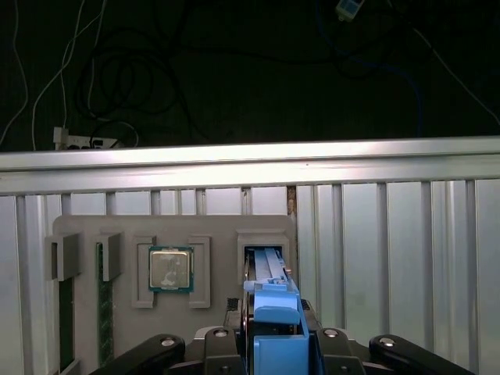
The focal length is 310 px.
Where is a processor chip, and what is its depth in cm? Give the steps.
Pixel: (170, 273)
Edges: (170, 247), (170, 290)
Apparent size = 290 − 247 = 43 px
Actual size ≈ 3.5 cm
Distance = focal length × actual size / apparent size = 310 × 3.5 / 43 = 25.2 cm
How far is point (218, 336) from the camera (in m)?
0.109
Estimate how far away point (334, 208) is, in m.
0.274
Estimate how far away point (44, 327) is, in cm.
27.3
